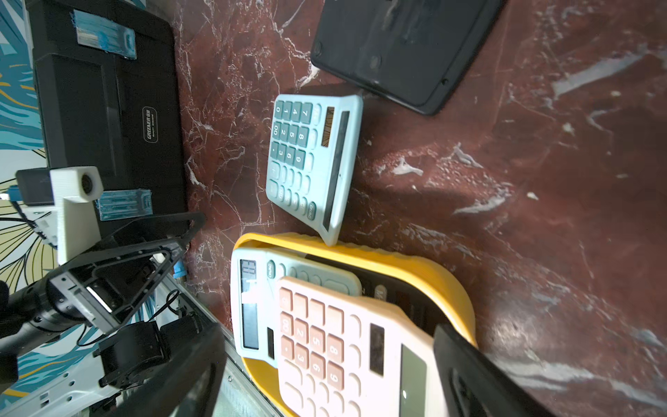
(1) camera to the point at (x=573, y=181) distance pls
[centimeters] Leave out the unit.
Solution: 13.9
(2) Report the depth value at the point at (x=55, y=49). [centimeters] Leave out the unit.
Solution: 33.8
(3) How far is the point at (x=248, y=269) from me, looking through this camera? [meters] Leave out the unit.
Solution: 0.252
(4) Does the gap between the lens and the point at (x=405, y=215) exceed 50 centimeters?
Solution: No
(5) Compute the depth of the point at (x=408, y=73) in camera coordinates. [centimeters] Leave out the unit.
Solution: 16.8
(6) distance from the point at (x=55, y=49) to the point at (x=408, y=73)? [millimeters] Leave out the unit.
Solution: 499
